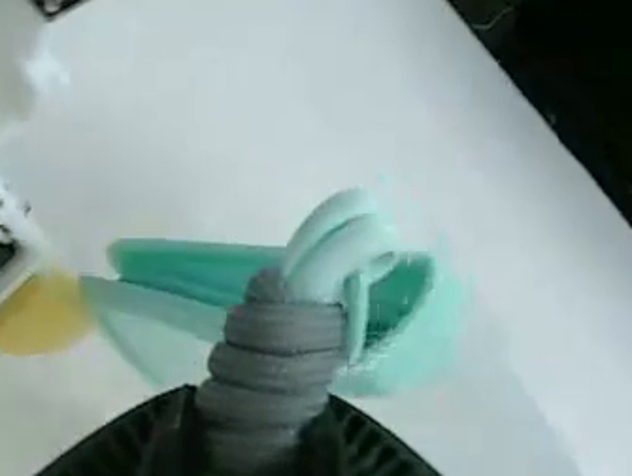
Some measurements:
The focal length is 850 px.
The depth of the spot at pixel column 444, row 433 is 36.9 centimeters.
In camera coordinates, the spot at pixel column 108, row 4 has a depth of 40.0 centimeters.
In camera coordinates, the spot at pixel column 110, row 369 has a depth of 32.8 centimeters.
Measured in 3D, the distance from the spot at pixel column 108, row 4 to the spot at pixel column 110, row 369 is 17.6 centimeters.
